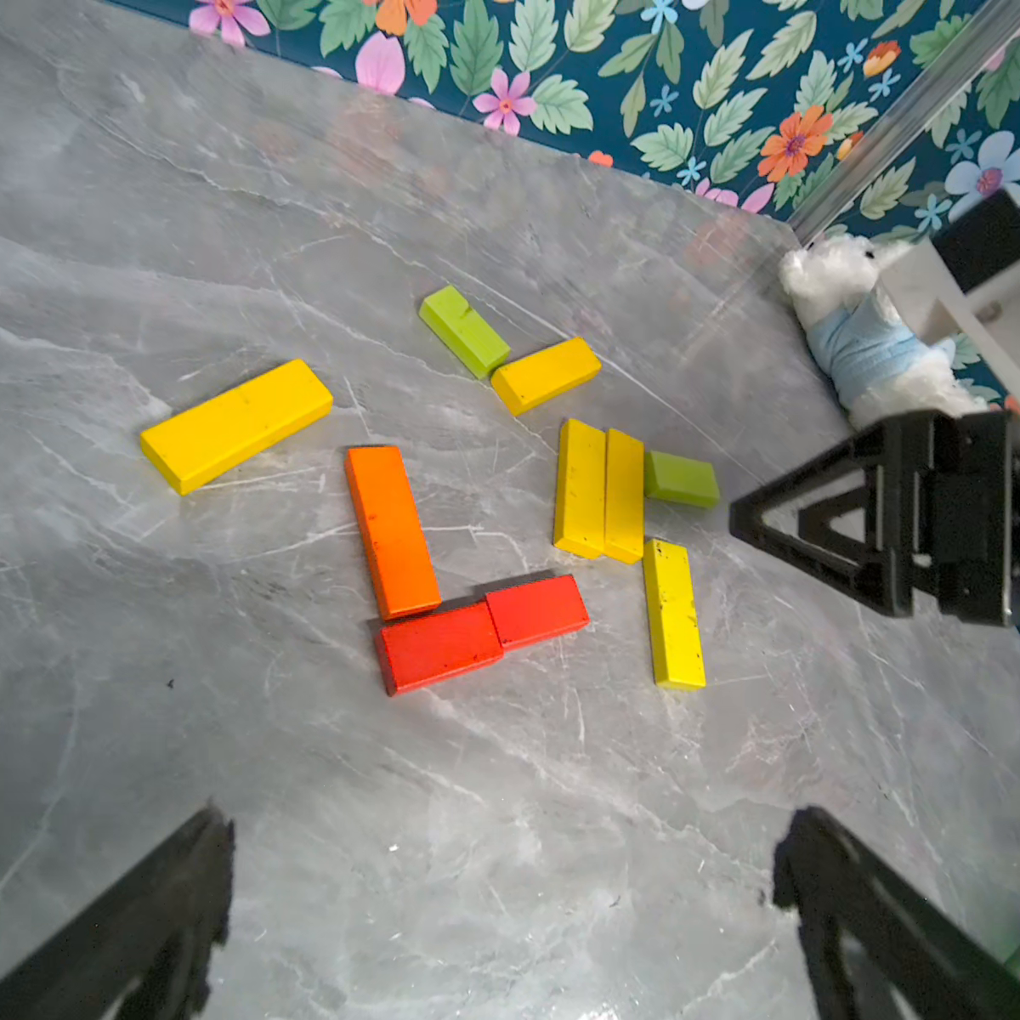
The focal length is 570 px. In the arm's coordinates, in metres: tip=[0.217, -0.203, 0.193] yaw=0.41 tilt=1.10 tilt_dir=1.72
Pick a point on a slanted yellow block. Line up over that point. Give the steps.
Slanted yellow block: at (579, 494)
Where the gripper would land: (321, 875)
Offset right in the image ≈ 0.124 m
Offset up in the image ≈ 0.200 m
Image right, in the arm's axes = (cos(yaw), sin(yaw)) = (cos(0.41), sin(0.41)) = (0.917, 0.399)
Image up, in the arm's axes = (-sin(yaw), cos(yaw)) = (-0.399, 0.917)
Move = offset right * image right + offset up * image up = 0.124 * (0.917, 0.399) + 0.200 * (-0.399, 0.917) = (0.034, 0.233) m
Goal = tip + move = (0.217, -0.203) + (0.034, 0.233) = (0.251, 0.030) m
Length of the move = sqrt(0.034^2 + 0.233^2) = 0.235 m
Already lined up (within 0.02 m)? 0.235 >= 0.02, so no
